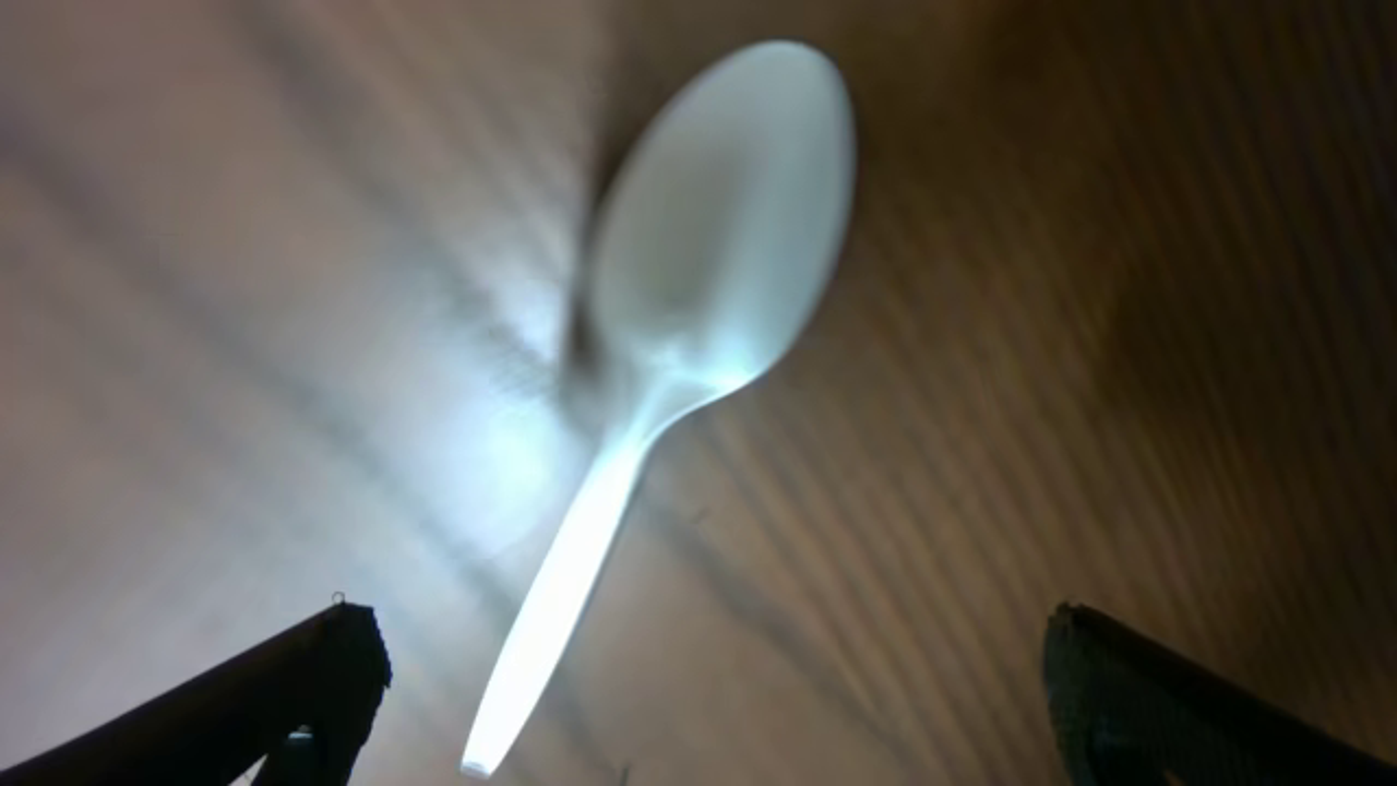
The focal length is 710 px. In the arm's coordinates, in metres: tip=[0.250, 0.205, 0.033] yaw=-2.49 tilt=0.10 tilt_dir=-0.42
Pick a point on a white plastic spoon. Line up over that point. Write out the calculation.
White plastic spoon: pixel (725, 210)
Where the gripper would land: (710, 484)
Error right in the image ≈ 0.002 m
Error up in the image ≈ 0.052 m
Image right, in the arm's axes = (cos(yaw), sin(yaw)) = (cos(-2.49), sin(-2.49)) = (-0.795, -0.606)
Image up, in the arm's axes = (-sin(yaw), cos(yaw)) = (0.606, -0.795)
Move = error right * image right + error up * image up = 0.002 * (-0.795, -0.606) + 0.052 * (0.606, -0.795) = (0.030, -0.043) m
Target = tip + move = (0.250, 0.205) + (0.030, -0.043) = (0.280, 0.162) m
Length of the move = sqrt(0.030^2 + (-0.043)^2) = 0.052 m
Lined up to begin with (within 0.02 m)? 0.052 >= 0.02, so no
